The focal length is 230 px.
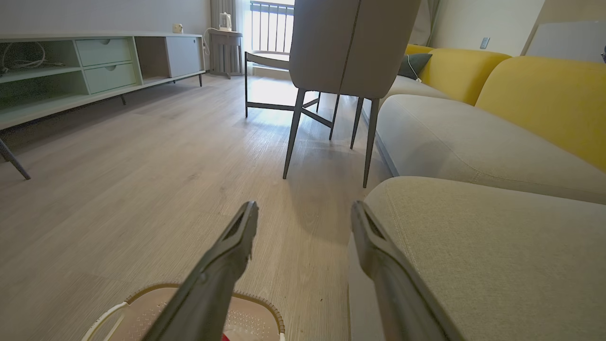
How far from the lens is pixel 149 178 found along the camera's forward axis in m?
1.002

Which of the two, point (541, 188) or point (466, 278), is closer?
point (466, 278)

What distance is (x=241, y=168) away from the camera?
1141 millimetres

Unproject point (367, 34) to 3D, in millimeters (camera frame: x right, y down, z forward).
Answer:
(215, -440, 758)

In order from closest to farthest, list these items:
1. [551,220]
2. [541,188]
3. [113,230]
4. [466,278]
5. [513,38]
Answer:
[466,278]
[551,220]
[541,188]
[113,230]
[513,38]

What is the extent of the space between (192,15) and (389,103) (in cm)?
286.7

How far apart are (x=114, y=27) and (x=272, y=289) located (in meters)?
2.444

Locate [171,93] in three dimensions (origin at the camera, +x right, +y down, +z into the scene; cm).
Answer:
(-130.1, -76.3, 231.7)

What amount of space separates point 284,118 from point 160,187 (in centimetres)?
115.7

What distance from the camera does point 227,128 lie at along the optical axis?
1.606 m

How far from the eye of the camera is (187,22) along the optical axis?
9.236ft

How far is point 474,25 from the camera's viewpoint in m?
2.192

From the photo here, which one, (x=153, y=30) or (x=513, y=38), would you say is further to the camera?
(x=153, y=30)

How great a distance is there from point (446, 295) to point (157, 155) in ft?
4.287

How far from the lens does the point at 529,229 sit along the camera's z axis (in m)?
0.336

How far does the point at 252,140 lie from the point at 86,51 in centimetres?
109.7

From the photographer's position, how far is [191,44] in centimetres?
231.0

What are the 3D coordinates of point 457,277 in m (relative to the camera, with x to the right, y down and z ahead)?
(0.183, 0.127, 0.270)

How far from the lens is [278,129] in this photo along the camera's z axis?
1674 mm

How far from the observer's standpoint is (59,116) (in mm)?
1542

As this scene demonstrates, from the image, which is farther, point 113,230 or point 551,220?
point 113,230

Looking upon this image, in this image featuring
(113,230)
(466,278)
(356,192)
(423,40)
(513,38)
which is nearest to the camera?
(466,278)

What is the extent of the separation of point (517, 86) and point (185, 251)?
1704 mm
